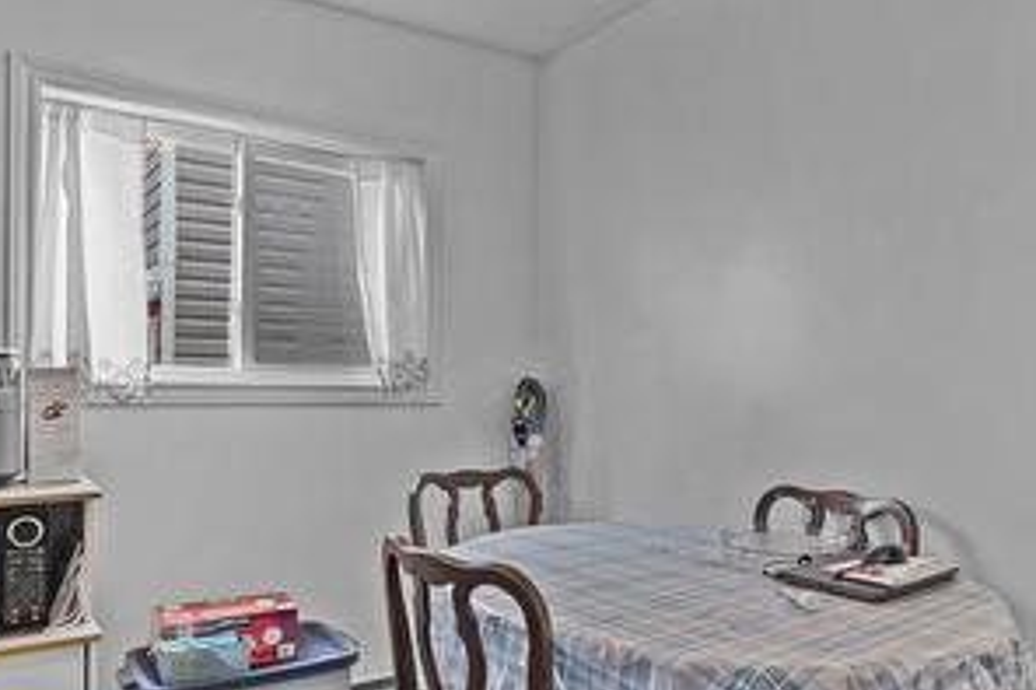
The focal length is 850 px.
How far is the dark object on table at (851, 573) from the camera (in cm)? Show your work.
Opposite edges: (786, 586), (952, 563)
Physical span ≈ 34.1 cm
Span in pixels = √((952 − 786)² + (586 − 563)²) = 168 px
Depth = focal length × physical span ÷ span in pixels = 850 × 34.1 ÷ 168 = 172.5 cm
